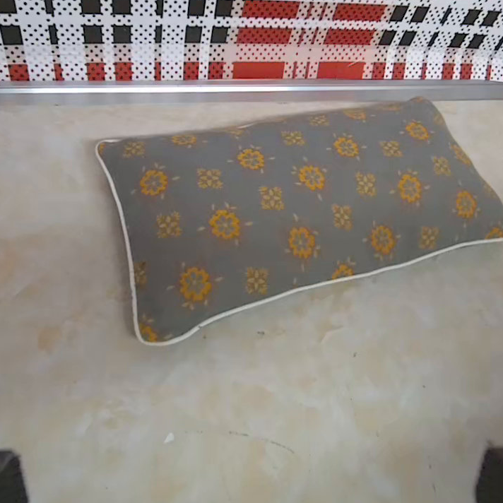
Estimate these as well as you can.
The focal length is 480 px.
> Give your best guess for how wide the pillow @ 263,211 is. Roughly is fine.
About 15 cm.
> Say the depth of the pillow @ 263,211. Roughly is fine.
Estimated at 38 cm.
